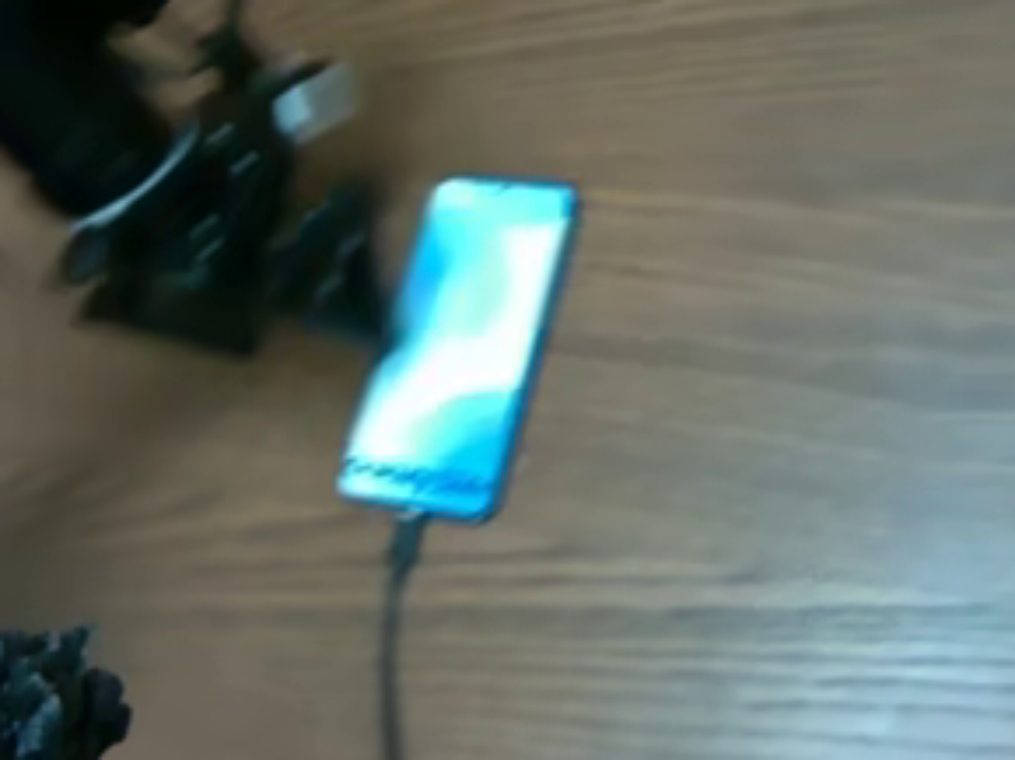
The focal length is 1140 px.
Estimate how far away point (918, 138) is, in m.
0.500
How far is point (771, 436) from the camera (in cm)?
46.2
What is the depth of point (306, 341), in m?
0.542
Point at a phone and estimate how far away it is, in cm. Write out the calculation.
Pixel: (446, 390)
Opposite edges: (414, 512), (504, 181)
Size in the image = √((504 - 414)² + (512 - 181)²) = 343 px
Actual size ≈ 15.8 cm
Distance = focal length · actual size / size in the image = 1140 · 15.8 / 343 = 52.5 cm
